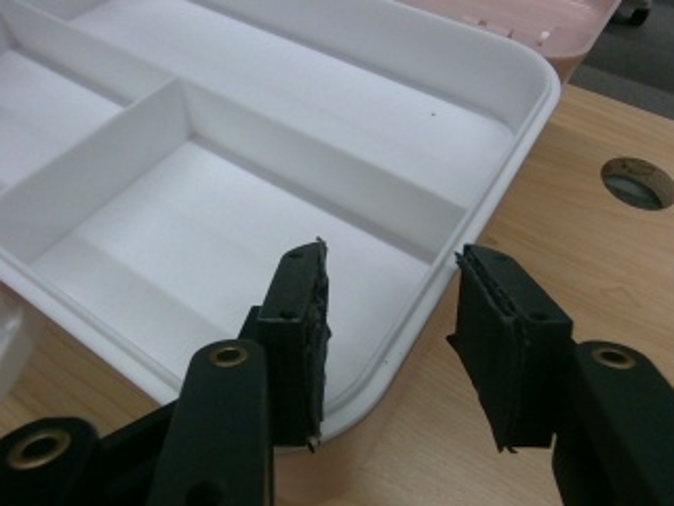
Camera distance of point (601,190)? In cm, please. 29.6
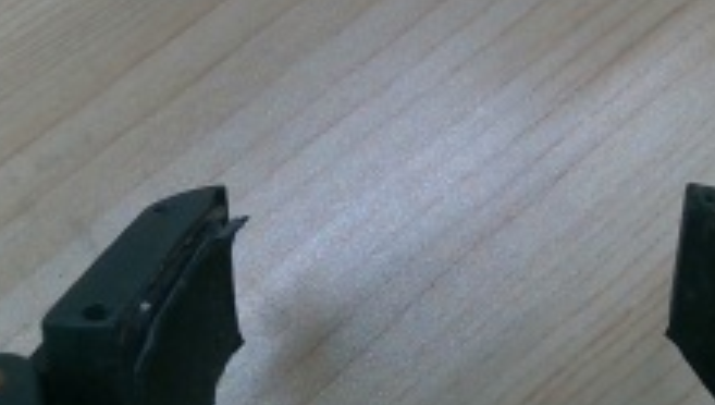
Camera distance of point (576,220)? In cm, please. 13.5
